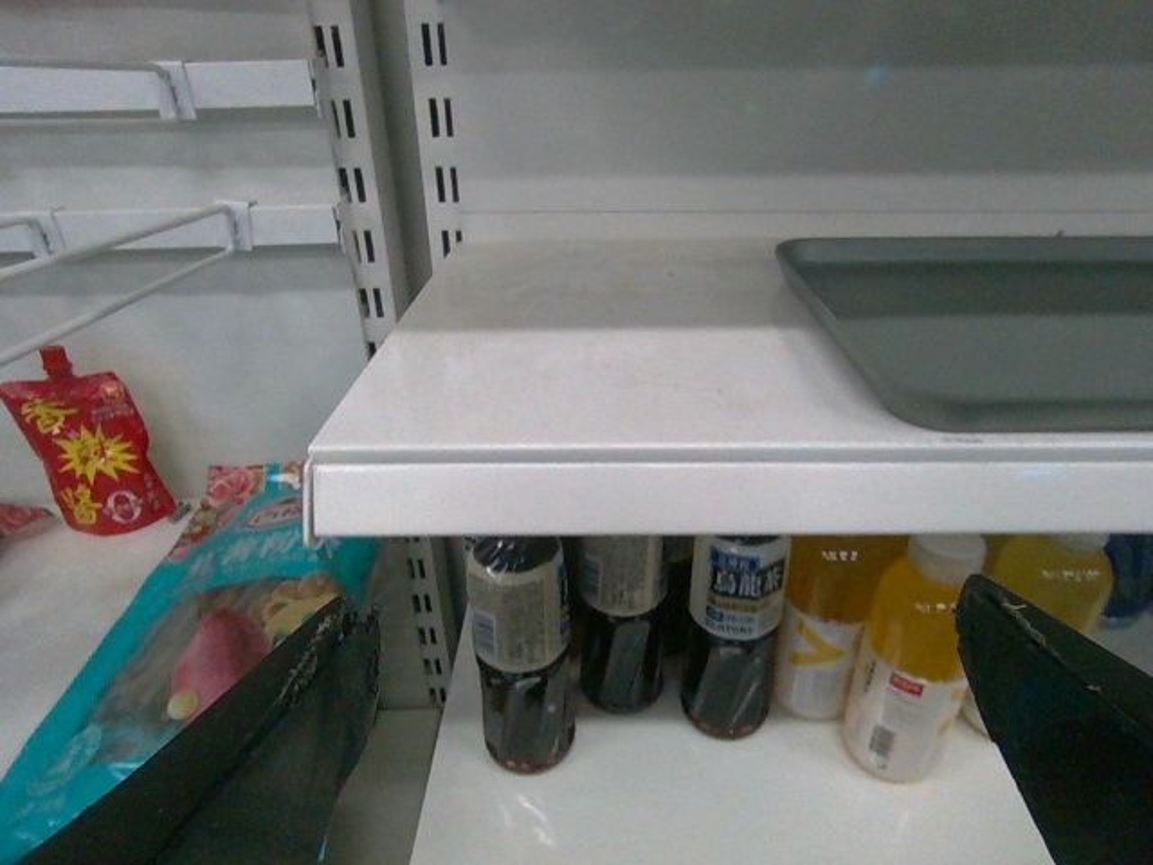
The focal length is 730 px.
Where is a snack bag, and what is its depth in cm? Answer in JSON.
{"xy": [81, 424], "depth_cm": 61.8}
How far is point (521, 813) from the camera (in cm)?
47.7
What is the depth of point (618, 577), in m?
0.479
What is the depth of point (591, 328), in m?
0.420
